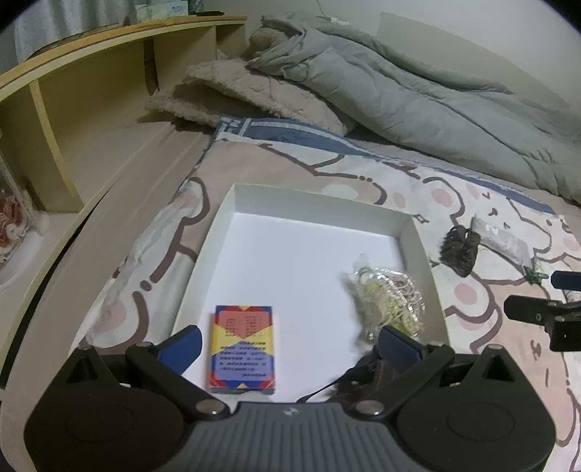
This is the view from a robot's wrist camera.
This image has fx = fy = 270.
1. Grasp planning: width of the colourful card box? [millimeters]
63
2. What's the camera's distance to the white tray? [millimeters]
380
3. What's the camera's distance to the colourful card box? [millimeters]
246
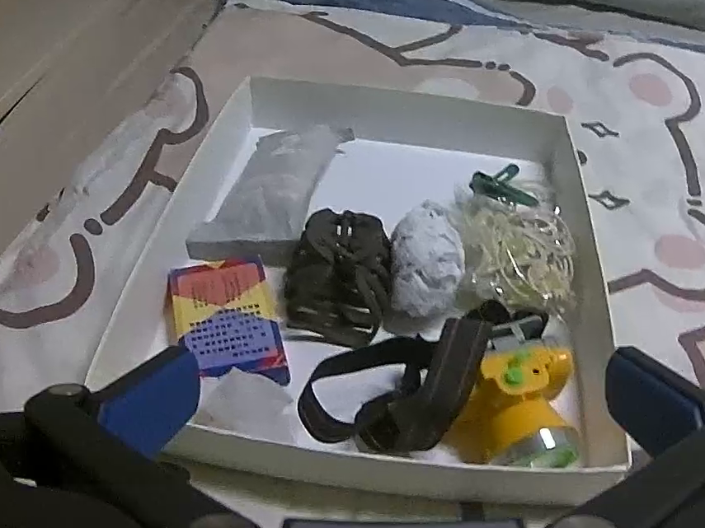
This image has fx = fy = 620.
4. Grasp planning: width of the crumpled paper ball? [millimeters]
43
5. What's the camera's distance to the green clip? [millimeters]
445
6. What's the camera's distance to the colourful card box? [millimeters]
344
